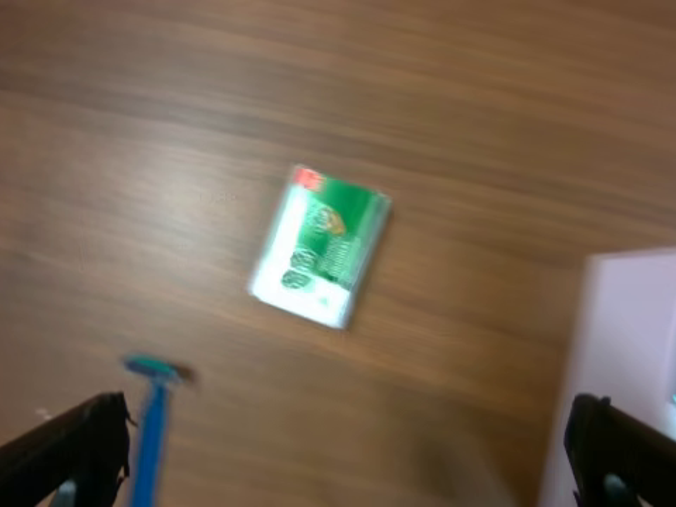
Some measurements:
How far is pixel [445, 82] from me, looking through this camera?
1) 0.637 meters
2) 1.305 meters
3) 0.311 meters
3) 0.311 meters
Compute the depth of pixel [487, 142] in camera coordinates.
1) 0.308 meters
2) 0.458 meters
3) 0.681 meters
4) 0.207 meters
1) 0.308 meters
How far is pixel [555, 390] from where the picture was taken?
1) 0.527 meters
2) 0.166 meters
3) 0.939 meters
4) 0.296 meters
4) 0.296 meters
How far off is pixel [544, 303] from whoever took this picture?
1) 0.300 meters
2) 0.617 meters
1) 0.300 meters
Tell me how far into the scene pixel [141, 389] sits, measured from the camera.
1) 0.300 meters
2) 0.144 meters
1) 0.300 meters
Find the depth of pixel [157, 240].
1) 0.031 meters
2) 0.307 meters
3) 0.066 meters
4) 0.142 meters
2) 0.307 meters
the depth at pixel [645, 192]?
1) 0.642 meters
2) 0.304 meters
2) 0.304 meters
Estimate, in the real 3D scene, the distance from pixel [487, 142] to pixel [141, 389].
1) 0.164 meters
2) 0.283 meters
2) 0.283 meters
